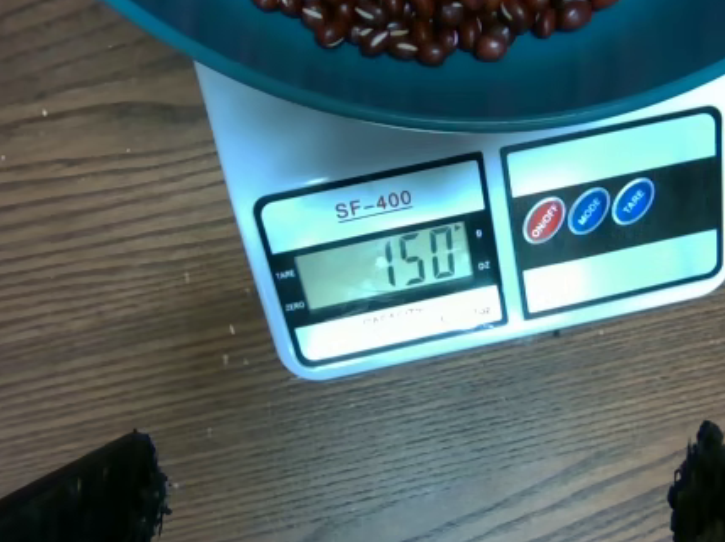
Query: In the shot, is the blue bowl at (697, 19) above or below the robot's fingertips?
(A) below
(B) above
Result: B
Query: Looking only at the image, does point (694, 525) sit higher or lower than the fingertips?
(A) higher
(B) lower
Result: B
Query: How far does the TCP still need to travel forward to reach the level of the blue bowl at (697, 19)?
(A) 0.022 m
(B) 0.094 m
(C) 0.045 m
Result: C
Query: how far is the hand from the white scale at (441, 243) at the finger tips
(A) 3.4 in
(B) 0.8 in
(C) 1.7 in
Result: A
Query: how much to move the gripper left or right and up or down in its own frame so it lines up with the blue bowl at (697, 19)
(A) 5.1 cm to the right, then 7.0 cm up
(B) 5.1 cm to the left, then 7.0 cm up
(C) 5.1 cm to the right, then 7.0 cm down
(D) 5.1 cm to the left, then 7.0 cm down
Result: A
